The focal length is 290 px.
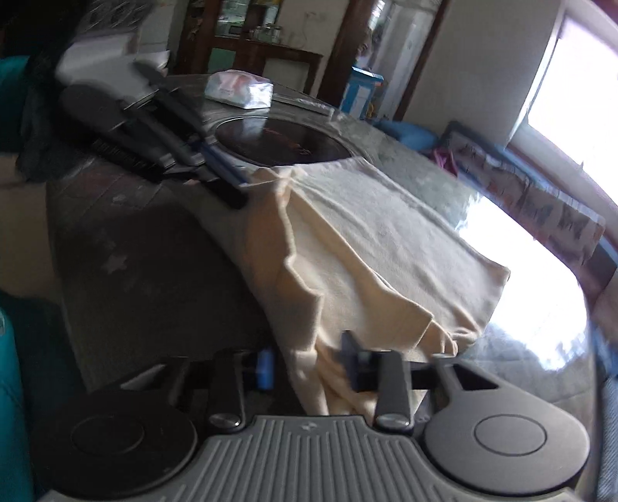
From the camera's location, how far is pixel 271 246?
0.175m

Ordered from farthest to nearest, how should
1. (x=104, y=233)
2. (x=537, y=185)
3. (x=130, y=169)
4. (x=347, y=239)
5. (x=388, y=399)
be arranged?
1. (x=537, y=185)
2. (x=347, y=239)
3. (x=104, y=233)
4. (x=130, y=169)
5. (x=388, y=399)

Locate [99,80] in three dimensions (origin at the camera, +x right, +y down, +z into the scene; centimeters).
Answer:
(-13.4, -12.0, 11.5)

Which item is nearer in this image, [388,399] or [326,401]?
[388,399]

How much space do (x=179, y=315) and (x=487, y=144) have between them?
1990 millimetres

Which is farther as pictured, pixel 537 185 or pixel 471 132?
pixel 471 132

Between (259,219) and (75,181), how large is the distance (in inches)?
9.30

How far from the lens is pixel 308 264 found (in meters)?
0.218

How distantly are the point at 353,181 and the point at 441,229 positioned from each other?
0.432 ft

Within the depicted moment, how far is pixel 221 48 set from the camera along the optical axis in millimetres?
1816

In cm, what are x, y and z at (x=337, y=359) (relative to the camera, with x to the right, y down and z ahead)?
(1.6, 5.2, 16.1)

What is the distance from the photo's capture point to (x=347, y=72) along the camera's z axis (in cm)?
218.6

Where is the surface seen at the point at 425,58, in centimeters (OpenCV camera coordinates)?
(84.3, -152.8, 154.6)

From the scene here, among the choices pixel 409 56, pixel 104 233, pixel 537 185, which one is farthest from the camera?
pixel 409 56

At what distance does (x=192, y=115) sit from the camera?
0.187 m

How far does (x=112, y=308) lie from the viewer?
0.153 m

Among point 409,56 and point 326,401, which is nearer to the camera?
point 326,401

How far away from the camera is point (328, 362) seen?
0.517ft

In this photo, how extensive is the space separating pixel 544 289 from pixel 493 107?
1776 mm

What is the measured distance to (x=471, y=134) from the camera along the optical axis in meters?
1.529

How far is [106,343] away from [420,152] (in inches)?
66.13

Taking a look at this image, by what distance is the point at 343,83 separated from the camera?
2277 millimetres

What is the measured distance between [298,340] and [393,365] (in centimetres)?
7.1
